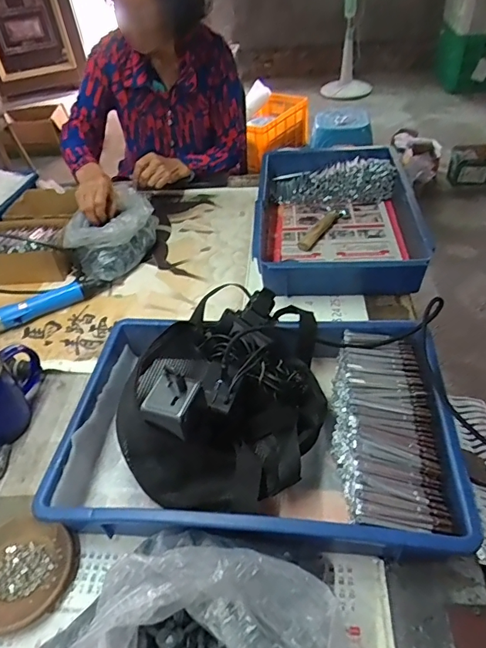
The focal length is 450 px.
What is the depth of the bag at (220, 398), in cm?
54.8
